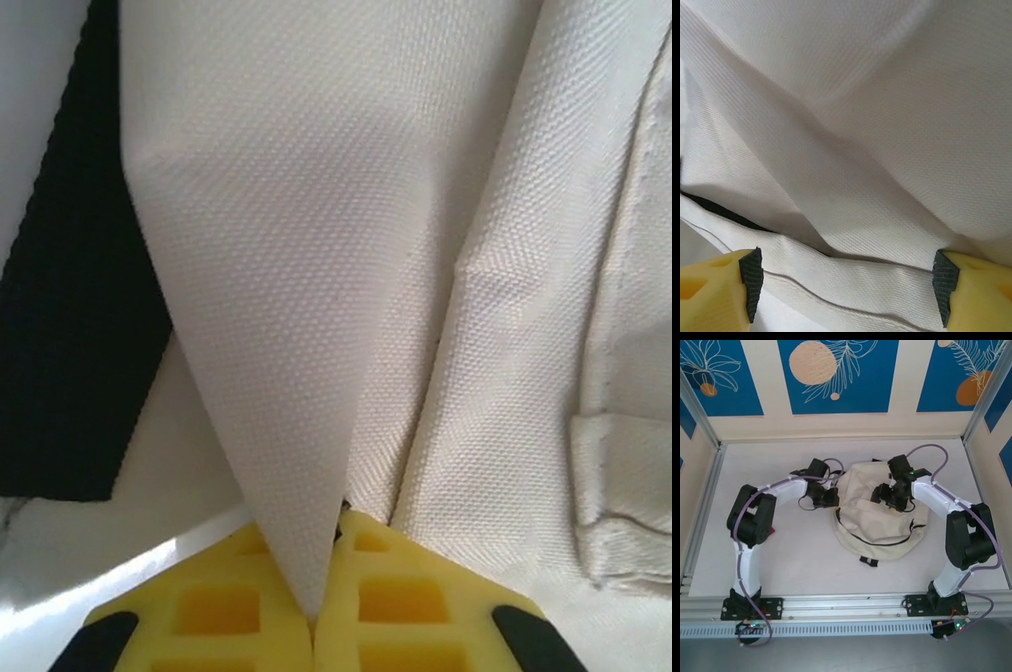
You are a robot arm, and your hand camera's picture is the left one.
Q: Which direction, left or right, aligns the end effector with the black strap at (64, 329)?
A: left
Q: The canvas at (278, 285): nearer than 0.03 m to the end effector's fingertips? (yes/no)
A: no
